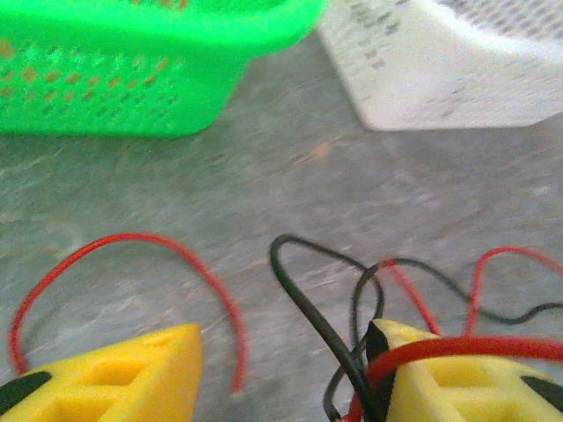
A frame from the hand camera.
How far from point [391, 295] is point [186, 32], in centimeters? 16.7 centimeters
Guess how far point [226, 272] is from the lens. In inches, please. 6.9 inches
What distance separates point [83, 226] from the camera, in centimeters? 16.6 centimeters
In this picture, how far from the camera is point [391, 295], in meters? 0.198 meters
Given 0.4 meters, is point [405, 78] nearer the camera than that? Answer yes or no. yes
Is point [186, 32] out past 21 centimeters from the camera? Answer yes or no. no
